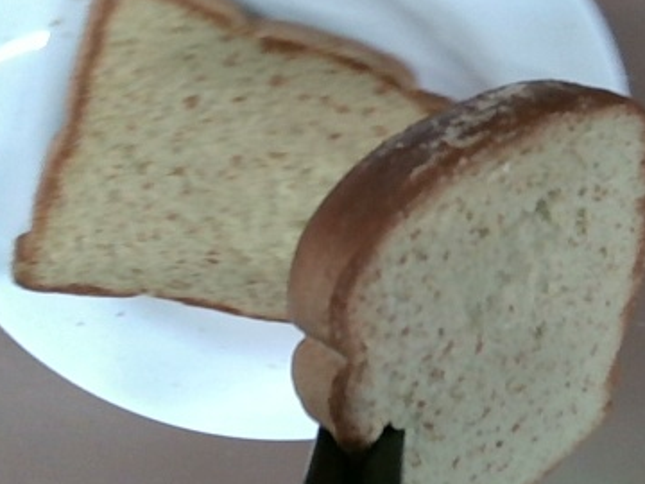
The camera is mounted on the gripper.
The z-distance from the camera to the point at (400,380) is 6 inches.
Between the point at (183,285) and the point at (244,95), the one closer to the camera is the point at (244,95).
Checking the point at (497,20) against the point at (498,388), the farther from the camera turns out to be the point at (497,20).
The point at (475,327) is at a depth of 6 inches.
